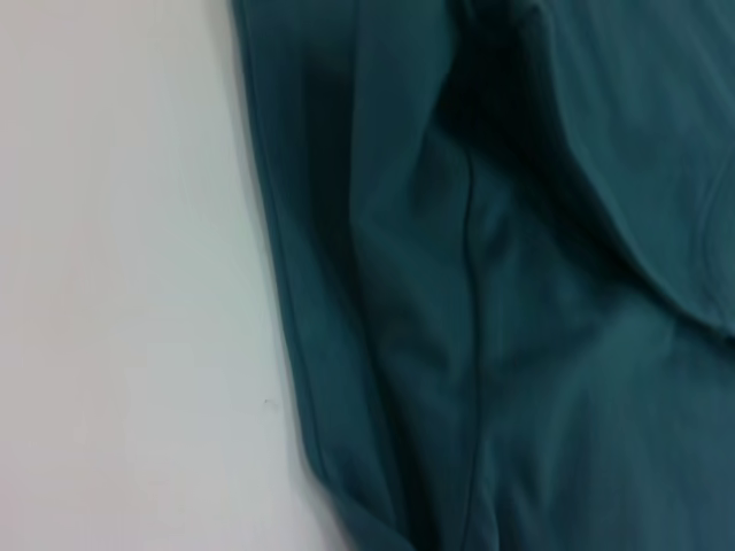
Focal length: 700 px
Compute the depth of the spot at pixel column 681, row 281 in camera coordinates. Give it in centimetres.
28.6
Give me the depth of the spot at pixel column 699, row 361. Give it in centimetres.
27.6
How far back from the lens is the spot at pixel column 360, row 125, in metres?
0.232
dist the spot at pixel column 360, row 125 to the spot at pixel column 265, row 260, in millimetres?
57
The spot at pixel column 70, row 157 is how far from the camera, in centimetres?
19.7
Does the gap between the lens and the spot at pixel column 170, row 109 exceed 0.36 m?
no
